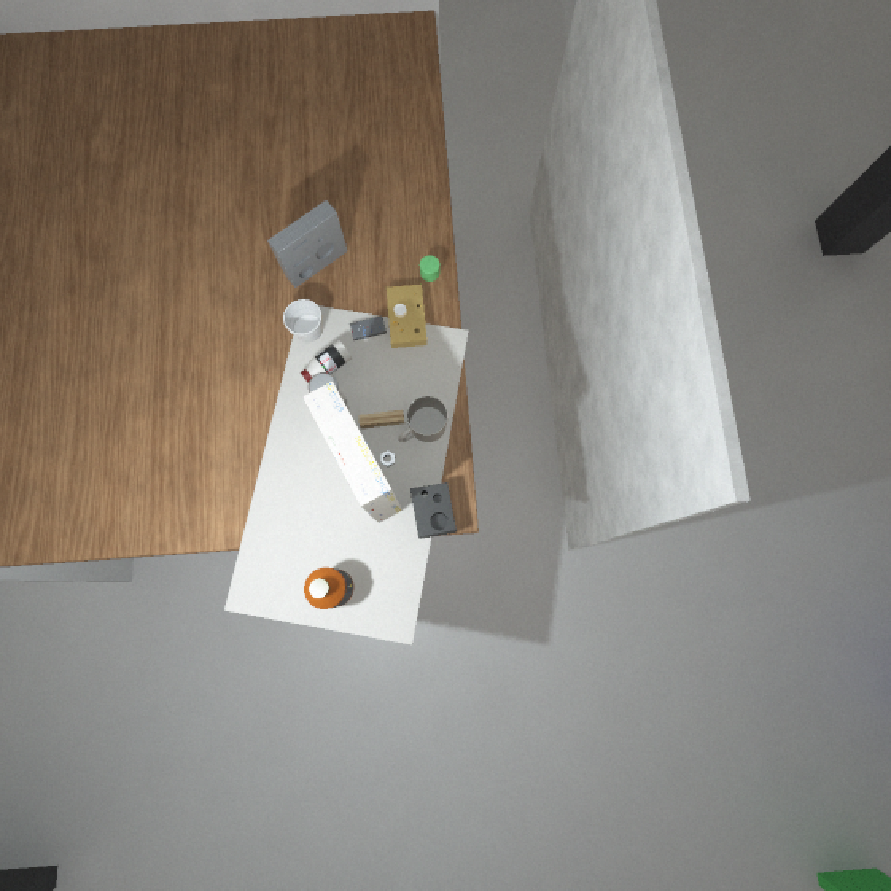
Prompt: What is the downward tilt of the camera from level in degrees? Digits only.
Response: 77

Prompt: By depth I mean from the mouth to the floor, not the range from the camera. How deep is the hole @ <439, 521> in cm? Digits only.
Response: 2

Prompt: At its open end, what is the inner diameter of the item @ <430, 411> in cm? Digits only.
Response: 7

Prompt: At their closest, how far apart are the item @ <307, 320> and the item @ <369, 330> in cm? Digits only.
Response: 5

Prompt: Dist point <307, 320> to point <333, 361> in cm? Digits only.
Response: 12

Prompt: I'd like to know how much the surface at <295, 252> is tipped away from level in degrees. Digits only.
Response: 89

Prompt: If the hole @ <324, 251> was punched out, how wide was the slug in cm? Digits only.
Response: 4

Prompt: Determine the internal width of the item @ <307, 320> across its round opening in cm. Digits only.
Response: 7

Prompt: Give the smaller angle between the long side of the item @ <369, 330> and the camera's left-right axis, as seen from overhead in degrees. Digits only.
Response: 15

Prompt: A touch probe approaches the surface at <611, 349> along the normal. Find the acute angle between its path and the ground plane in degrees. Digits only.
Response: 0

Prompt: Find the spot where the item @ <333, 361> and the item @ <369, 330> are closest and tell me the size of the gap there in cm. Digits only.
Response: 3

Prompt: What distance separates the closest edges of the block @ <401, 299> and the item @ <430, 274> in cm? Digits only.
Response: 2

